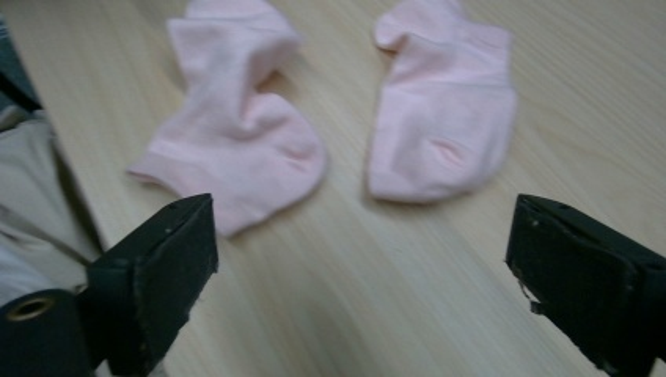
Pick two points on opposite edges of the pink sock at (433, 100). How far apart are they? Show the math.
True size ≈ 7.8 cm
Opposite edges: (380, 98), (515, 105)
Apparent size = √((515 - 380)² + (105 - 98)²) = 135 px
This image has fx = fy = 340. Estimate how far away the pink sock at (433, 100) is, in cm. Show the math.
Distance from the camera = focal length · true size / apparent size = 340 · 7.8 / 135 = 19.6 cm
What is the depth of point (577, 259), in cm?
6.8
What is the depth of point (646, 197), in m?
0.205
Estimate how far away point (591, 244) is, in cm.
6.6
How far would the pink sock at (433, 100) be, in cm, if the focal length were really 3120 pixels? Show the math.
Distance from the camera = focal length · true size / apparent size = 3120 · 7.8 / 135 = 180.3 cm
